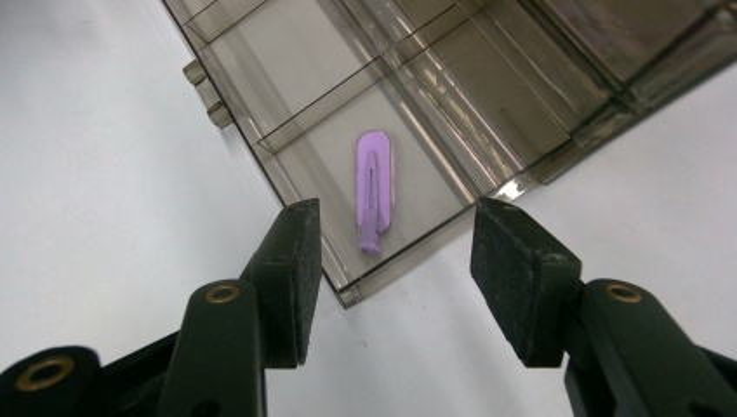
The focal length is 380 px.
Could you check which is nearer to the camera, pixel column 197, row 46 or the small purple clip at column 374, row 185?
the small purple clip at column 374, row 185

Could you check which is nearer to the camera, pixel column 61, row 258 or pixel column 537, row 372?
pixel column 537, row 372

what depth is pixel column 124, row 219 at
~18.4 cm

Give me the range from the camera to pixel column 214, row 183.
~18.0 cm

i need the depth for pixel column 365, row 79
~17.5 cm

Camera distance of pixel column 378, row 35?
~17.7 cm

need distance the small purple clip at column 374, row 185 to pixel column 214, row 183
~7.8 cm

